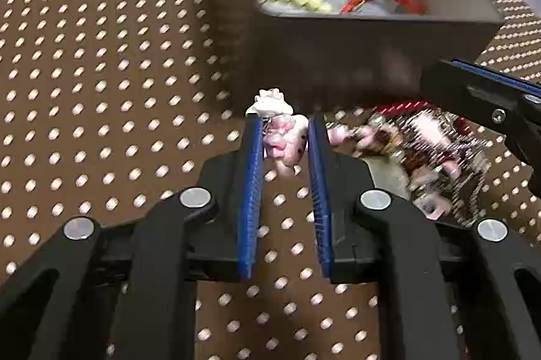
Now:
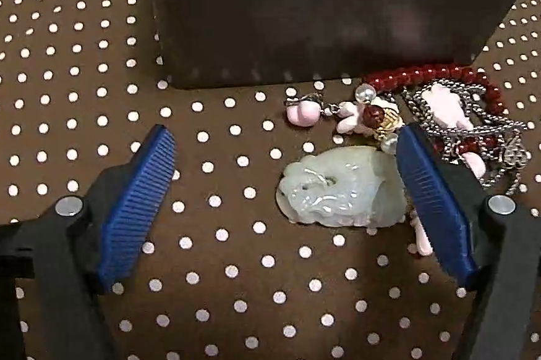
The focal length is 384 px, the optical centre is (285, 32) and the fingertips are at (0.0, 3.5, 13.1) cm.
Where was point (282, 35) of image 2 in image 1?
[322, 79]
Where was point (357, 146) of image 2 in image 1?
[370, 158]
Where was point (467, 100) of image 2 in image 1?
[443, 124]
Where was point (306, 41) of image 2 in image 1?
[331, 81]
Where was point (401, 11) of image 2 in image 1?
[394, 61]
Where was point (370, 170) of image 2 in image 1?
[382, 176]
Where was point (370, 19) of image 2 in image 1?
[374, 67]
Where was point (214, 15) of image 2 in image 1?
[282, 65]
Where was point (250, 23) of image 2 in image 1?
[304, 71]
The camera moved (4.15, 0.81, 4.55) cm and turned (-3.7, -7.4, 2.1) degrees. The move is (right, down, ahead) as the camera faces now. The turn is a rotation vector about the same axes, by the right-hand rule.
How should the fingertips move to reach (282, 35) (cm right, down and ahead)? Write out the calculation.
Same point in image 1: (322, 79)
Lens distortion: small
With the camera's turn undone = (322, 79) rotated by (3.7, 7.4, -2.1) degrees = (374, 52)
Shift in x = 374 - 282 = 92 px
Pixels from centre = 374 - 285 = 89 px
Depth = (focal length * move right - pixels from centre * move ahead) / shift = (384 * 4.15 - 89 * 4.55) / 92 = (1593.6 - 404.95) / 92 = 1188.65 / 92 = 12.9 cm
Right of the camera = (x - centre x) * depth / focal length = (282 - 285) * 12.9 / 384 = -0.1 cm
Down from the camera = (y - centre y) * depth / focal length = (35 - 32) * 12.9 / 384 = 0.1 cm
From the fingertips = (right, down, depth) - fingertips = (-0.1, 0.1, 12.9) - (0.0, 3.5, 13.1) = (-0.1, -3.4, -0.2) cm
Between the fingers? no
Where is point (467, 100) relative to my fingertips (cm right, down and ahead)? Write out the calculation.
Same point in image 1: (443, 124)
Lens distortion: too large to triangulate
Estimated depth ~ 14.0 cm
Right of the camera ~ 7.3 cm
Down from the camera ~ 2.7 cm
From the fingertips = (right, down, depth) - fingertips = (7.3, 2.7, 14.0) - (0.0, 3.5, 13.1) = (7.3, -0.8, 0.9) cm
Between the fingers? no
